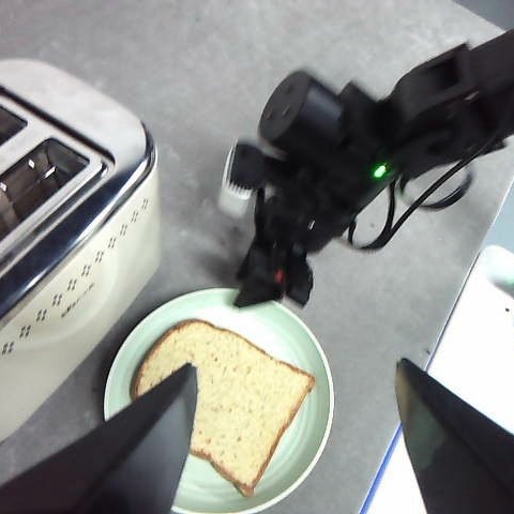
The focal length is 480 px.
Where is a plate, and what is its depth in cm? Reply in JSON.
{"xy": [270, 326], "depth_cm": 49.6}
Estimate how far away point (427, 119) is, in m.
0.302
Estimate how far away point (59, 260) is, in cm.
30.1
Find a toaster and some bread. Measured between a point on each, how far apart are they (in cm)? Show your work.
Toaster: pixel (53, 238), depth: about 30.4 cm
Bread: pixel (251, 393), depth: about 45.3 cm
Gap in the image plane: about 17.6 cm
Depth gap = 45.3 - 30.4 = 14.9 cm
Distance = sqrt(gap in the image plane^2 + depth gap^2) = sqrt(17.6^2 + 14.9^2) = 23.1 cm
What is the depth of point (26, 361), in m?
0.332
